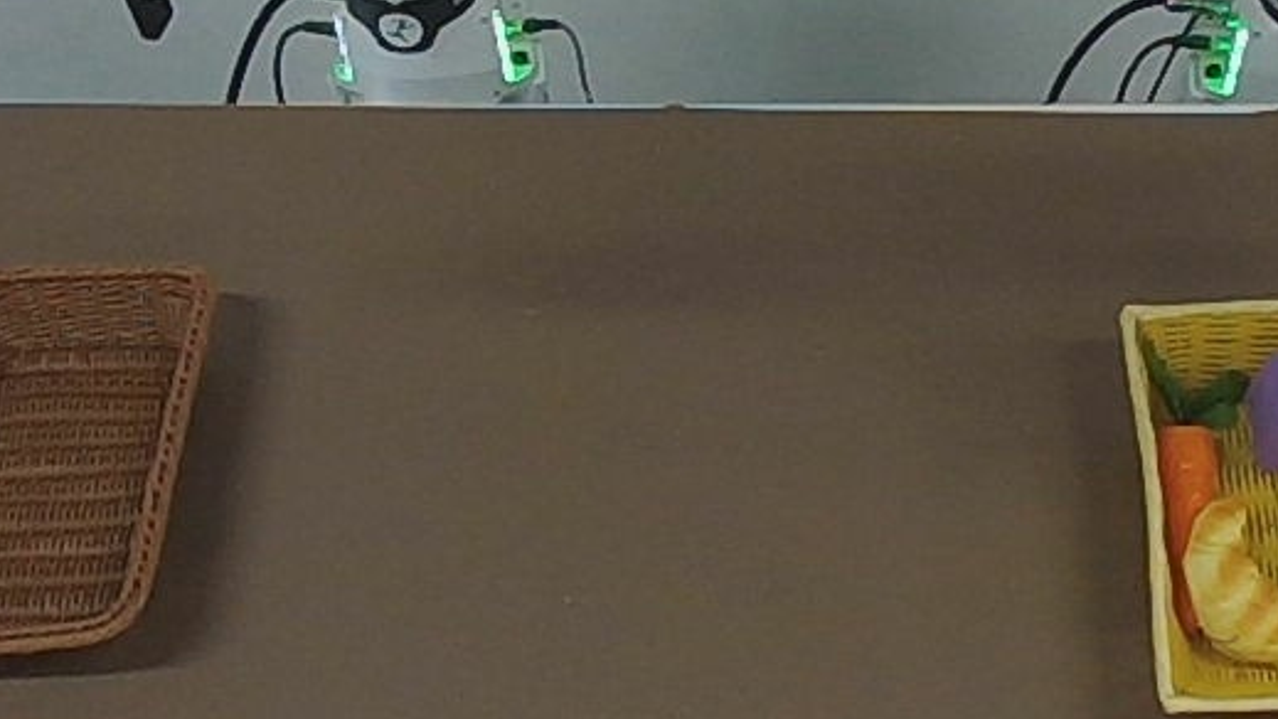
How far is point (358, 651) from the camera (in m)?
0.956
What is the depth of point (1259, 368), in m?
1.026
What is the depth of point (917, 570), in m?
0.994
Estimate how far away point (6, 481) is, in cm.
101.4
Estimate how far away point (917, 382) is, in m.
1.086
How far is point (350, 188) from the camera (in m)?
1.193
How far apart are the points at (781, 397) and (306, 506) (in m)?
0.331
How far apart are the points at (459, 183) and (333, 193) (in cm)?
9.7
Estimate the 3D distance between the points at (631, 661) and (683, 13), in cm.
121.0
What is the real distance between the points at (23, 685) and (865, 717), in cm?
52.4
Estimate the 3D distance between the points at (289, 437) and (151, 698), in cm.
20.0
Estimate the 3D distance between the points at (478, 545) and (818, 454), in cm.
23.7
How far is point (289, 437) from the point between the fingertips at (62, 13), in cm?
40.4
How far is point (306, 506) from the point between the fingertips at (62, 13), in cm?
40.4
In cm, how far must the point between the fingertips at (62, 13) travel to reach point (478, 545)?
42.6
